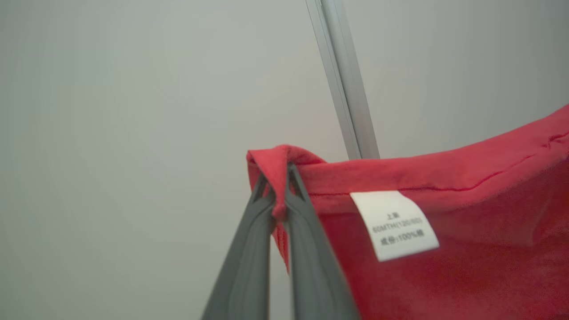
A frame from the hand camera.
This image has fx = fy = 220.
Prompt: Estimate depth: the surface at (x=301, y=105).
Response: 411 millimetres

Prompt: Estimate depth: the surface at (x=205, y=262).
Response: 400 millimetres

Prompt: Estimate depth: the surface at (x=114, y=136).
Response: 353 millimetres

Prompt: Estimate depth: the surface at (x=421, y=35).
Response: 442 millimetres

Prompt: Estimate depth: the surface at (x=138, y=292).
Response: 381 millimetres

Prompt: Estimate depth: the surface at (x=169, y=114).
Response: 368 millimetres

